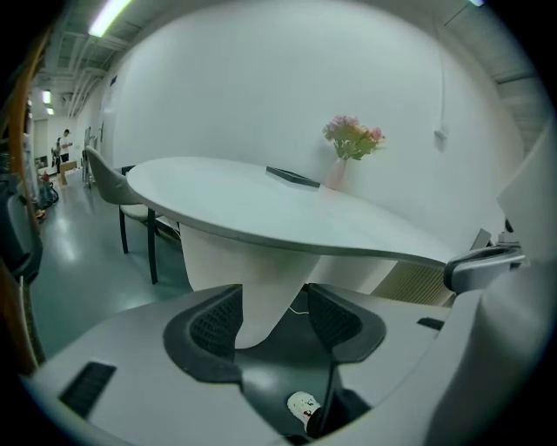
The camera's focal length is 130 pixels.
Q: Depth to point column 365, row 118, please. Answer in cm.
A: 48.7 centimeters.
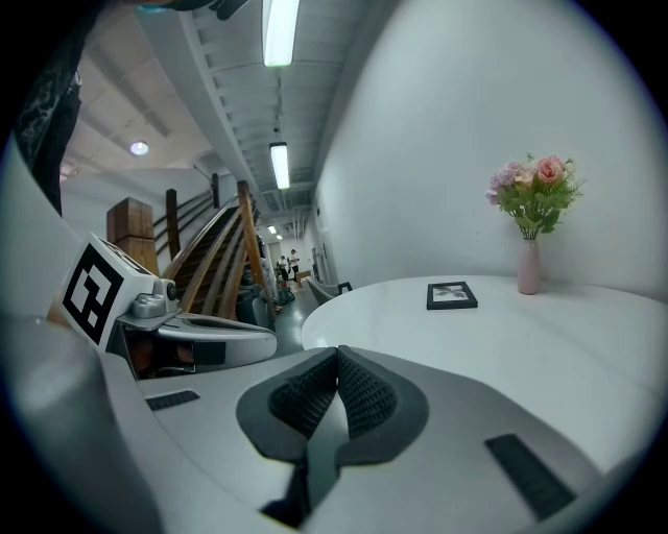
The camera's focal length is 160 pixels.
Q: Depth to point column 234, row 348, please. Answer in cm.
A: 10.4 centimeters.
